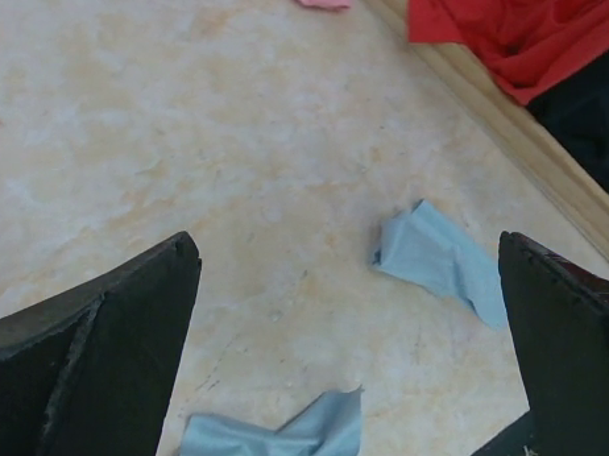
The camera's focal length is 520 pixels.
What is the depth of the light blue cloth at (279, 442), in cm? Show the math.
Real size ≈ 11.9 cm
Opposite edges: (182, 442), (360, 442)
Size in the image = 360 - 182 = 178 px
Depth = focal length * real size / size in the image = 520 * 11.9 / 178 = 34.8 cm
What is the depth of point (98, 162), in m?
0.387
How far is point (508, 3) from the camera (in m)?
0.618
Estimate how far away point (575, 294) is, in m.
0.098
